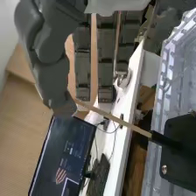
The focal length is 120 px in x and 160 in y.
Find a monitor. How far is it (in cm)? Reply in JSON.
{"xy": [63, 153], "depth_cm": 82.4}
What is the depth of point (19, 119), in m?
2.35
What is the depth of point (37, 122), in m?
2.41
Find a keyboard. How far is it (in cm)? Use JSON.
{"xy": [99, 177], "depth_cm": 67.5}
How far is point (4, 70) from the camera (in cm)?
223.8
